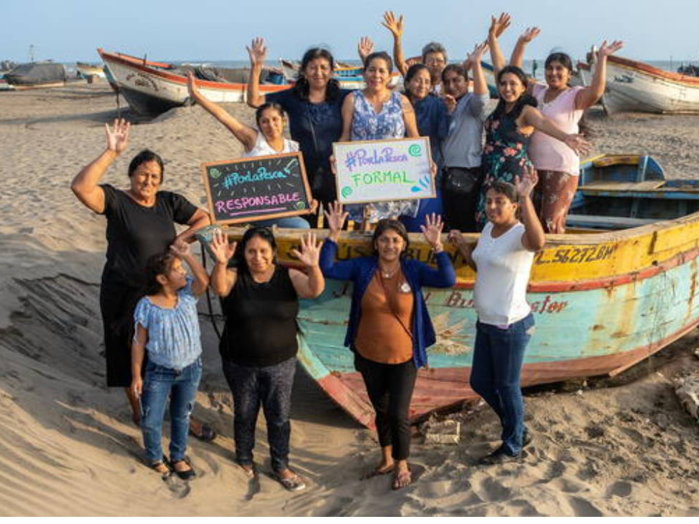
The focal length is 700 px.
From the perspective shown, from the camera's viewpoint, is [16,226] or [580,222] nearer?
[580,222]

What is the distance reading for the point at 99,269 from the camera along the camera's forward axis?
7373 millimetres

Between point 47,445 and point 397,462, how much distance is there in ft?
6.47

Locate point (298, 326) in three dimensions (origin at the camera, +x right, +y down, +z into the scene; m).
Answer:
(-0.32, 0.41, 4.48)

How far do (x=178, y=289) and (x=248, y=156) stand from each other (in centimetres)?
102

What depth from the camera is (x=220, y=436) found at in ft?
15.6

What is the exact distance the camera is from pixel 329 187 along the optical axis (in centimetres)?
485

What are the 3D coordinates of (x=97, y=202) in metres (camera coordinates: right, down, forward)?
(-1.36, -0.32, 3.86)

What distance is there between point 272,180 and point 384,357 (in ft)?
4.44

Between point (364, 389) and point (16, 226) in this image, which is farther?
point (16, 226)

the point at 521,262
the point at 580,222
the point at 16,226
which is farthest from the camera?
the point at 16,226

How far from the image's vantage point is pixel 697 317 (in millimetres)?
5812

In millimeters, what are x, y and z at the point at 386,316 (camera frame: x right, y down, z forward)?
(197, 293, 3735)

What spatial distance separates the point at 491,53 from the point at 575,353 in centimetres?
231

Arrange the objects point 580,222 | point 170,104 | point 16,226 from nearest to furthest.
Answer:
1. point 580,222
2. point 16,226
3. point 170,104

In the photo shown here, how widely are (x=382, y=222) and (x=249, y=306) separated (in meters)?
0.83

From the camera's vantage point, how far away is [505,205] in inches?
141

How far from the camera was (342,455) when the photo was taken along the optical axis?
4649 millimetres

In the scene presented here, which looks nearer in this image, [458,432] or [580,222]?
[458,432]

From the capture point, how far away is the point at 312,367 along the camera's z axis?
4.54 m

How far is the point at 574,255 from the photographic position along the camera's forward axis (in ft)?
13.9

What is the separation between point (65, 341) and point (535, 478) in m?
3.81

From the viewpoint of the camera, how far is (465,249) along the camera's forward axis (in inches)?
158
